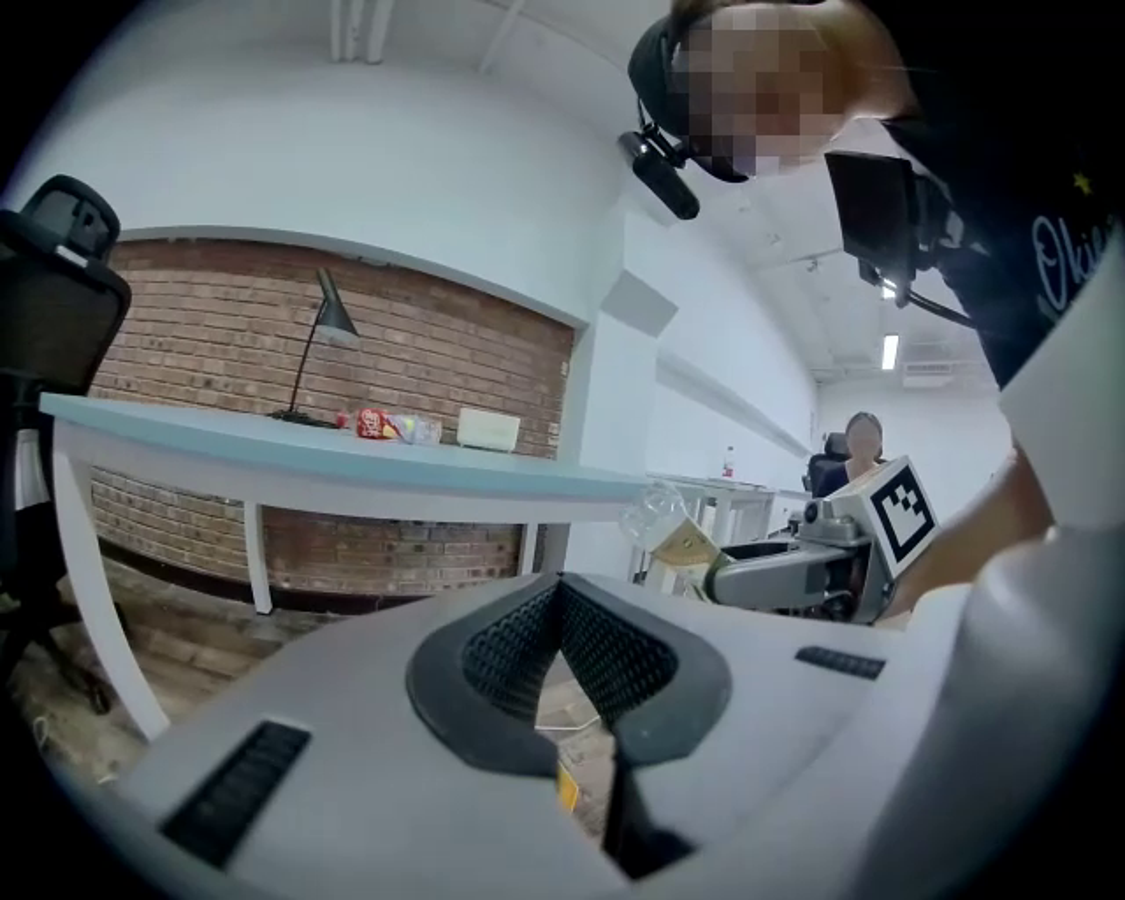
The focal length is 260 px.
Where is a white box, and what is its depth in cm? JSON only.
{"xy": [479, 429], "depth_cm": 85.5}
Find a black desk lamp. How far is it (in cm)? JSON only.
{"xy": [334, 326], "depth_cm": 59.0}
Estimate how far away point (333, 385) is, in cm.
77.3
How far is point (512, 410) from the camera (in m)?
1.138
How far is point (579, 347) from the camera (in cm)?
122.0
